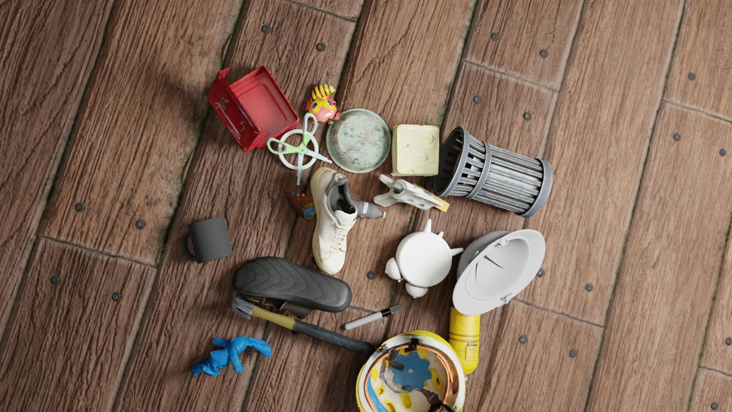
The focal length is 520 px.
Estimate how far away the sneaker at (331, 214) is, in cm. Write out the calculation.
Edge pixels: (331, 168), (333, 274)
Actual size parallel to the image plane ~ 23.2 cm
Size in the image = sqrt((333 - 331)**2 + (274 - 168)**2) = 106 px
Distance from the camera = focal length * actual size / size in the image = 520 * 23.2 / 106 = 113.8 cm
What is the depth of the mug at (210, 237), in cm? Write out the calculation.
Edge pixels: (181, 248), (229, 236)
Actual size parallel to the image plane ~ 10.7 cm
Size in the image = sqrt((229 - 181)**2 + (248 - 236)**2) = 49 px
Distance from the camera = focal length * actual size / size in the image = 520 * 10.7 / 49 = 113.6 cm
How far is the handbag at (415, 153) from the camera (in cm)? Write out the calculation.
Edge pixels: (415, 124), (415, 176)
Actual size parallel to the image plane ~ 11.9 cm
Size in the image = 176 - 124 = 52 px
Distance from the camera = focal length * actual size / size in the image = 520 * 11.9 / 52 = 119.0 cm
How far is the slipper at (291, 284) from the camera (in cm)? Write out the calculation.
Edge pixels: (237, 269), (349, 304)
Actual size parallel to the image plane ~ 26.2 cm
Size in the image = sqrt((349 - 237)**2 + (304 - 269)**2) = 117 px
Distance from the camera = focal length * actual size / size in the image = 520 * 26.2 / 117 = 116.4 cm
